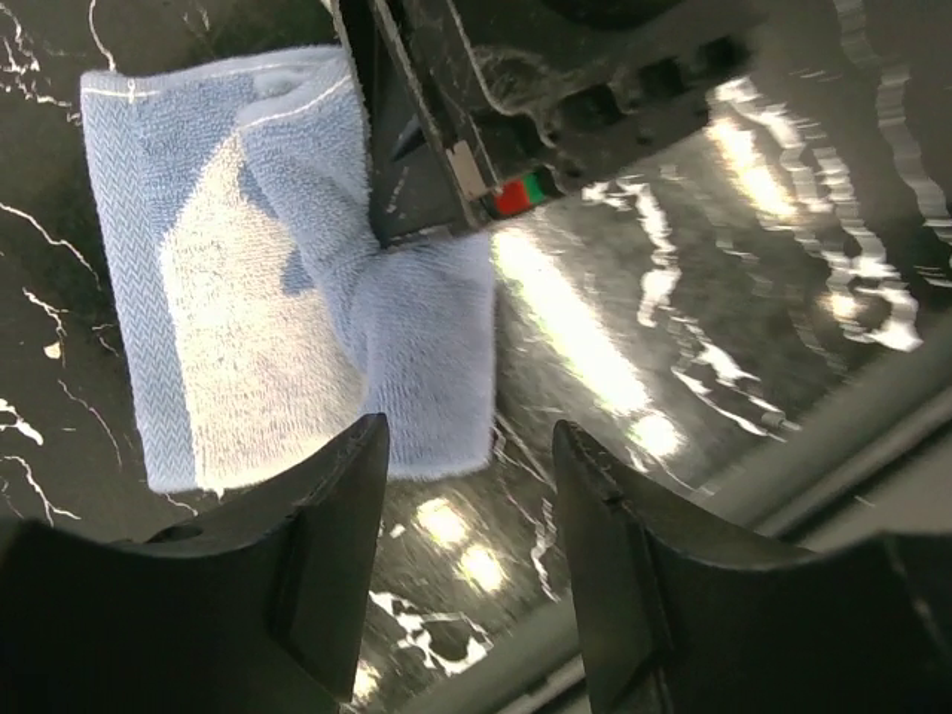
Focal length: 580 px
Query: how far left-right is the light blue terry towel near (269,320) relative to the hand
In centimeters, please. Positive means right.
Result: -6.8
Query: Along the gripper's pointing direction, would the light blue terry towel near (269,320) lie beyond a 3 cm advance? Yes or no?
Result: Yes.
